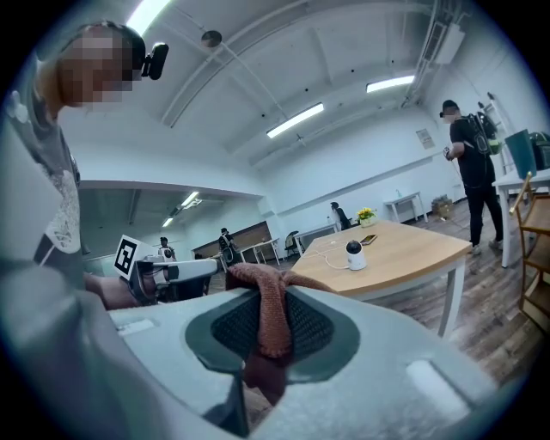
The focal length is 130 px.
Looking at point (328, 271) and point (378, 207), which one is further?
point (378, 207)

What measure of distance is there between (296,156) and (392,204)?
2.784m

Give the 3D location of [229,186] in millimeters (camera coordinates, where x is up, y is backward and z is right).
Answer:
(774, -2711, -1058)

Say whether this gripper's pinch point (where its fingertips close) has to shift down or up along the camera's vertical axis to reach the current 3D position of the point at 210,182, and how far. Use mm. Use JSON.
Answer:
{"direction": "up", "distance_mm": 799}

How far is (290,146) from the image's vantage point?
3259mm

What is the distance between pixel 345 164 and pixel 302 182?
1242 millimetres

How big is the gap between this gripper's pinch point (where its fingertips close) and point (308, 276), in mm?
542

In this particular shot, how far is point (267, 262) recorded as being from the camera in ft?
13.814

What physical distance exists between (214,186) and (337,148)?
3.186 metres

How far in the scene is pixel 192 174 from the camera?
6.493 ft

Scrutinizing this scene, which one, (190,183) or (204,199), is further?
(204,199)

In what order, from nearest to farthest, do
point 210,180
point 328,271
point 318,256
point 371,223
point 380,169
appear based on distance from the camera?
point 328,271 → point 318,256 → point 371,223 → point 210,180 → point 380,169

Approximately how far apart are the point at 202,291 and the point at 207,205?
230.85 inches

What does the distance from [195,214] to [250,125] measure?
490.0 cm

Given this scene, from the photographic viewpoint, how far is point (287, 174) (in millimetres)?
3720

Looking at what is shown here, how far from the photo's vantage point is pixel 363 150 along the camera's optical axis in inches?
108.42

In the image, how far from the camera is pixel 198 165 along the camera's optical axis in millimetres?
2104

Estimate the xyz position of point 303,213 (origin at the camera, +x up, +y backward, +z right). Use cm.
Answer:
(22.4, -378.7, 79.3)

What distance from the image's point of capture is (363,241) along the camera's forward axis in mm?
714

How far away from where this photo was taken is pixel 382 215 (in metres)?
2.805

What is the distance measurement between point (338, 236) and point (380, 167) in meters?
2.904

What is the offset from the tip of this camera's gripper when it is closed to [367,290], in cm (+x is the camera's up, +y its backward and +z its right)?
(-16.6, -22.4, 29.0)

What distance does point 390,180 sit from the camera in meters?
2.594

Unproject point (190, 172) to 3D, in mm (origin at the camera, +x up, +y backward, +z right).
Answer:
(850, -1934, -1507)

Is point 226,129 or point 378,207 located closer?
point 226,129

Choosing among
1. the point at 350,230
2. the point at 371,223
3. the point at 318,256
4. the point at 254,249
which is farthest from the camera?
the point at 254,249

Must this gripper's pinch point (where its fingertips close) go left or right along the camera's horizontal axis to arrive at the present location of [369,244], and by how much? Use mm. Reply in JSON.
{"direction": "right", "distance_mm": 551}
